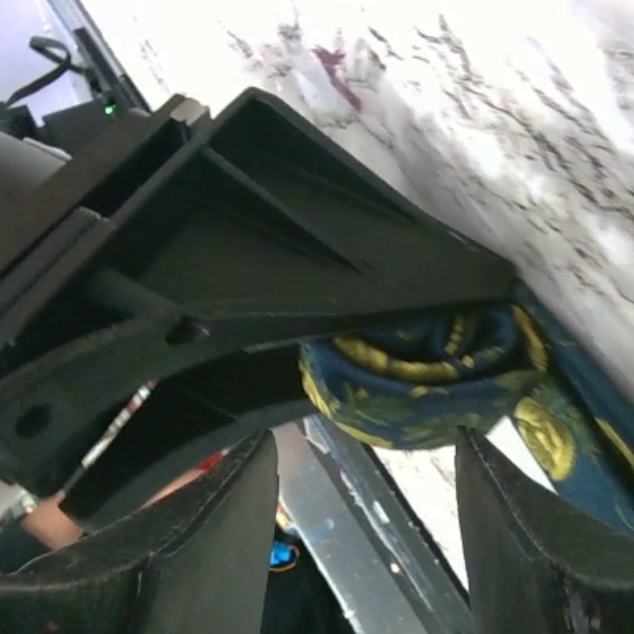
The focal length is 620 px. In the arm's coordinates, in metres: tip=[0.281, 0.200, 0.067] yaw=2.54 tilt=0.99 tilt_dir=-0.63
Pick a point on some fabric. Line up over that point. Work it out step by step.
Fabric: pixel (409, 384)
Spot straight below the gripper: (535, 346)
Offset right in the picture ≈ -0.006 m
Offset up in the picture ≈ 0.005 m (measured parallel to the ground, though from here the point appears below the landing spot)
Picture right, in the arm's axes = (cos(yaw), sin(yaw)) = (cos(2.54), sin(2.54)) = (-0.824, 0.566)
Picture up, in the arm's axes = (-sin(yaw), cos(yaw)) = (-0.566, -0.824)
Move = offset right * picture right + offset up * picture up = -0.006 * (-0.824, 0.566) + 0.005 * (-0.566, -0.824) = (0.002, -0.008) m
New position = tip + move = (0.281, 0.200) + (0.002, -0.008) = (0.283, 0.192) m
Distance to move = sqrt(0.002^2 + (-0.008)^2) = 0.008 m
Lined up before the move (within 0.02 m)? 0.008 < 0.02, so yes
